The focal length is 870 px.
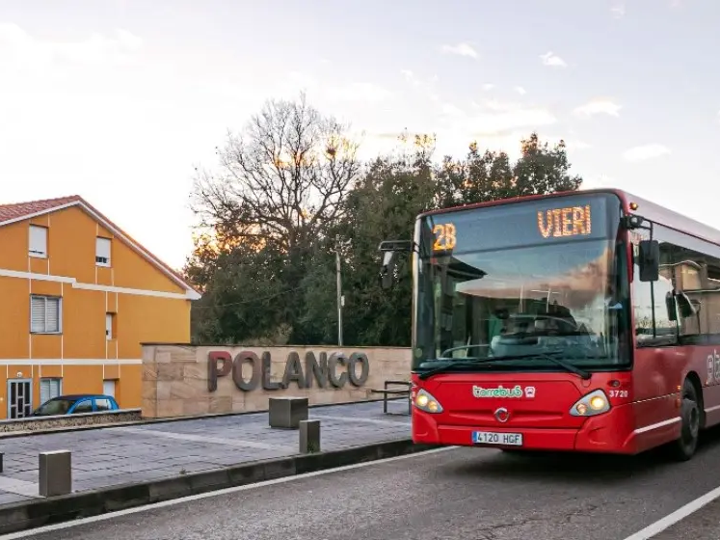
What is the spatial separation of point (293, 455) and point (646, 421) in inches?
159

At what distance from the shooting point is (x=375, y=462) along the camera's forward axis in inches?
432

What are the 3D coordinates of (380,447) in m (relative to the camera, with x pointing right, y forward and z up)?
(0.27, 11.53, -2.36)

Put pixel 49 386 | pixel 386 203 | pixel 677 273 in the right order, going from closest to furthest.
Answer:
pixel 677 273
pixel 49 386
pixel 386 203

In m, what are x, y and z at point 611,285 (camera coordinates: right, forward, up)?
(2.43, 8.46, -0.15)

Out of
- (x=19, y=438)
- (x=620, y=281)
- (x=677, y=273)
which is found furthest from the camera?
(x=19, y=438)

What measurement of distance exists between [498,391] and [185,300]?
121 ft

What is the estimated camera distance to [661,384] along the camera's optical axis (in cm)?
920

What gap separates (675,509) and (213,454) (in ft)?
18.2

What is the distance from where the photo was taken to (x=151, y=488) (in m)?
8.35

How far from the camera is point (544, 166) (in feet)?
151

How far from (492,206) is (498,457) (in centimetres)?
334

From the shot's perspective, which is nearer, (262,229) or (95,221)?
(95,221)

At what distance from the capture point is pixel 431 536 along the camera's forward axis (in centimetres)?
640

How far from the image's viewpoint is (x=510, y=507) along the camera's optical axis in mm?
7494

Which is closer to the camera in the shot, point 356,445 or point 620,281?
point 620,281

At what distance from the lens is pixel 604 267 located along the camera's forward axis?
854cm

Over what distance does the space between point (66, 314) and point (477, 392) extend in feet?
102

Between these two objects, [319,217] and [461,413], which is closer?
[461,413]

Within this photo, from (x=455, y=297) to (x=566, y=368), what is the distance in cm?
143

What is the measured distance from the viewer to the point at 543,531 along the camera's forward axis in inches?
258

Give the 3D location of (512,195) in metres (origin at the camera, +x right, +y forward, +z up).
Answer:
(7.52, 43.13, 3.69)

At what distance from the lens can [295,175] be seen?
50643 millimetres
